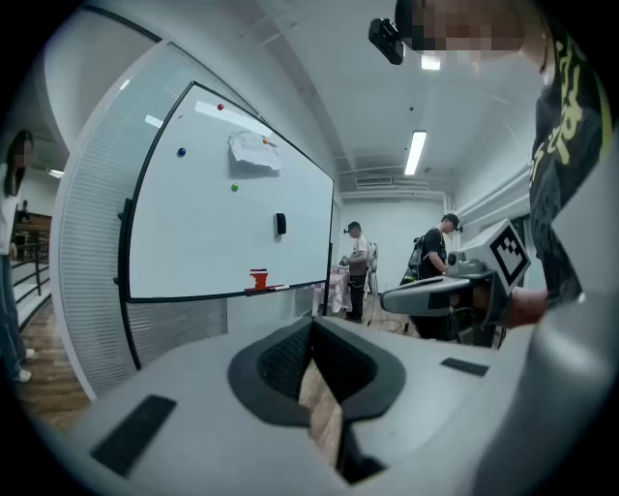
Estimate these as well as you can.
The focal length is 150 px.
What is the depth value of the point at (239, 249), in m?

0.603 m

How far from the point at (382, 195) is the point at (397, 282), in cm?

256.3 cm

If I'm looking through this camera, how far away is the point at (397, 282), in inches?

140.1 in

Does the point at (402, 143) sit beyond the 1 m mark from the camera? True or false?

true

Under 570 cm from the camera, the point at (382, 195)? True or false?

true

